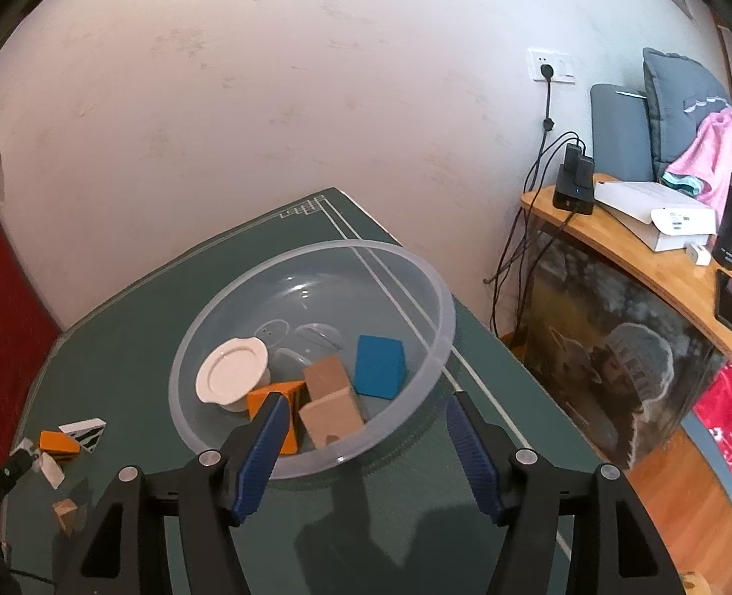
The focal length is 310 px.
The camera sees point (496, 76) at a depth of 19.5 in.
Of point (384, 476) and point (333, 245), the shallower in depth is point (384, 476).
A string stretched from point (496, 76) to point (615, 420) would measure 33.3 in.
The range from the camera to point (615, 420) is 20.3 in.
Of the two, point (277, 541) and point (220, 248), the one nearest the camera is point (277, 541).
